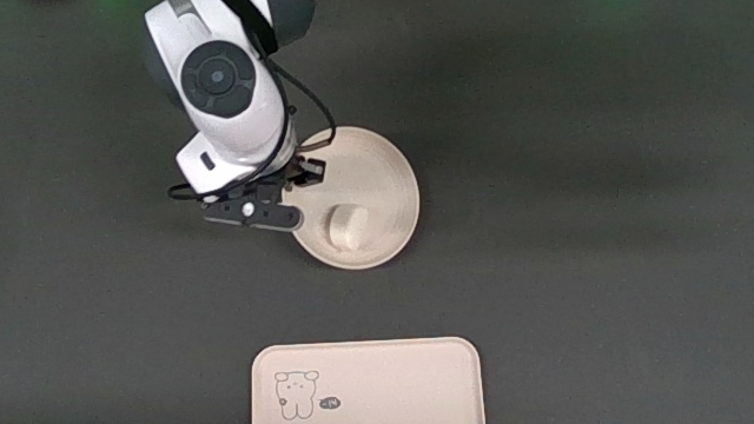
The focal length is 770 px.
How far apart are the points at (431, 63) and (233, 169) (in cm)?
49.9
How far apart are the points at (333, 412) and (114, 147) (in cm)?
51.5
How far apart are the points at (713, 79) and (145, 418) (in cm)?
96.1
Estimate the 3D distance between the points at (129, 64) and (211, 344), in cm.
47.1
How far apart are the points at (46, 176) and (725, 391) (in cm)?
99.8
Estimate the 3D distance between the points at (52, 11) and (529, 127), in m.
0.789
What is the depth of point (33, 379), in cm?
104.7
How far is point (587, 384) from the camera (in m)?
1.014
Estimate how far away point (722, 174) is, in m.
1.108
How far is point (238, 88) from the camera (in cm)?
67.7
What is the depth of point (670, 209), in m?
1.091
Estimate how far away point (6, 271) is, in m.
1.105
